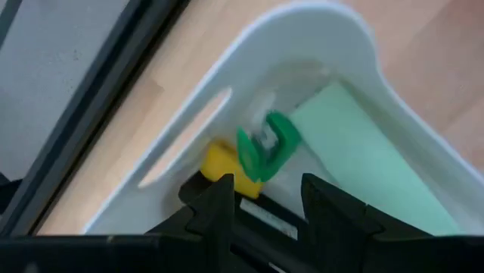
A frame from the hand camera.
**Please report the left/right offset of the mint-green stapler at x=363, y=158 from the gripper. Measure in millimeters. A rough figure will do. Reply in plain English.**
For the mint-green stapler at x=363, y=158: 38 millimeters to the right.

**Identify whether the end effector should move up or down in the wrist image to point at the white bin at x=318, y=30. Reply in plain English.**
Looks like up.

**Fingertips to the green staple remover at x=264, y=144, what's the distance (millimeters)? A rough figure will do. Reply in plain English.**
25 millimeters, roughly.

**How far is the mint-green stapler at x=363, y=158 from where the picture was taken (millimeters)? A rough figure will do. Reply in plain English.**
Maybe 97 millimeters.

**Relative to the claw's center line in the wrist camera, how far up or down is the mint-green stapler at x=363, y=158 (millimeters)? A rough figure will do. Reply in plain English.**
Nudge it 15 millimeters up.

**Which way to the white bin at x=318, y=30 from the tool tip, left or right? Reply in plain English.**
Right for the white bin at x=318, y=30.

